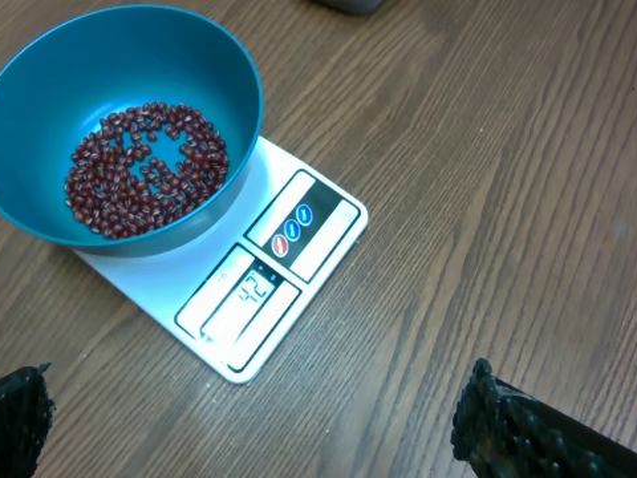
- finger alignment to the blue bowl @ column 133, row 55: 8.8 centimetres to the left, then 5.6 centimetres up.
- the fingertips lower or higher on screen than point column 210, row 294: Lower.
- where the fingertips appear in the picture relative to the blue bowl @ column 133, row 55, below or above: Below.
